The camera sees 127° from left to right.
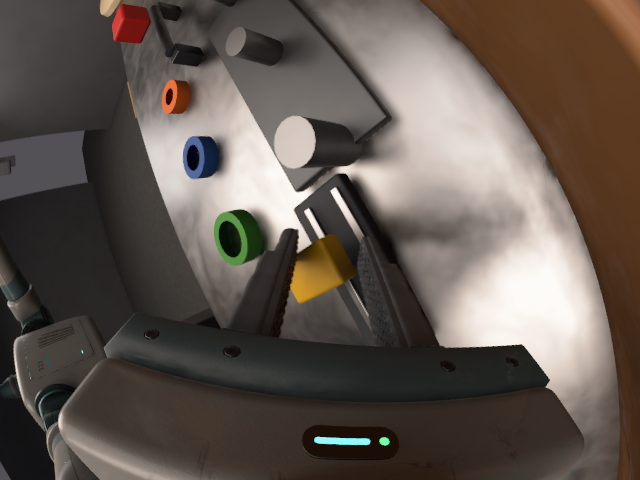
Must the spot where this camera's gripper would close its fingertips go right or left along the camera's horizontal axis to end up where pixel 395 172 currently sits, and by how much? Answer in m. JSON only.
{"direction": "right", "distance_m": 0.053}

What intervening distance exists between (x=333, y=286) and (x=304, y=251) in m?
0.032

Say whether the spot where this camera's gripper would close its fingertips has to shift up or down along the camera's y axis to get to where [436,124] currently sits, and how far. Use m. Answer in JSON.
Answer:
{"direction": "up", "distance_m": 0.091}

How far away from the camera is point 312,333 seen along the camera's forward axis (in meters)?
0.312

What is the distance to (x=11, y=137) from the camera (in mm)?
1839

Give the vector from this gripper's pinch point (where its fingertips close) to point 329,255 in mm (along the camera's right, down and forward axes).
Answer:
(0, 5, -13)

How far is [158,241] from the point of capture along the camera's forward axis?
255.1 cm

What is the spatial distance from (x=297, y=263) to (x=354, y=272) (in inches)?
1.66

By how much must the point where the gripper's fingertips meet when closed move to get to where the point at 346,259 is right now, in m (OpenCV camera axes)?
(0.013, 0.008, -0.003)

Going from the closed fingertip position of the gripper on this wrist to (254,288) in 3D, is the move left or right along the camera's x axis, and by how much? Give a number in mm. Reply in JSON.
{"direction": "left", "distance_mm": 34}

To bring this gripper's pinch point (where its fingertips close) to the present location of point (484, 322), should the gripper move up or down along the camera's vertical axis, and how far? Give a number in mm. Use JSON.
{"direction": "down", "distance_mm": 60}

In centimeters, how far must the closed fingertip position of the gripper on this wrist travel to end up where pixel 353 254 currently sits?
3.6

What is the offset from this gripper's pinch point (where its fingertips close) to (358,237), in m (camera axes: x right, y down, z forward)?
(0.024, -0.008, 0.016)

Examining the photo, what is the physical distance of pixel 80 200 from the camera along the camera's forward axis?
385.7 cm

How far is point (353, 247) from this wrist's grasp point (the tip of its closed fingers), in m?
0.034

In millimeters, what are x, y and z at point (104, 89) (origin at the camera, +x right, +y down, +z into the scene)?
(-2513, -1755, 2396)

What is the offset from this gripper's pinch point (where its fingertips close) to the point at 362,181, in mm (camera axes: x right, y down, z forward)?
(29, -55, 28)

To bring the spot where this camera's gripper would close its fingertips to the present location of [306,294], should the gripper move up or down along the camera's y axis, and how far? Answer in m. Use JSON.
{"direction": "down", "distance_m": 0.035}

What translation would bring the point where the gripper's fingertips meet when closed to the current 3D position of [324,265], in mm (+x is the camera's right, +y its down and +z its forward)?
(-3, 12, -11)

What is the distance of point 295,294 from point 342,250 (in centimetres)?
5.1
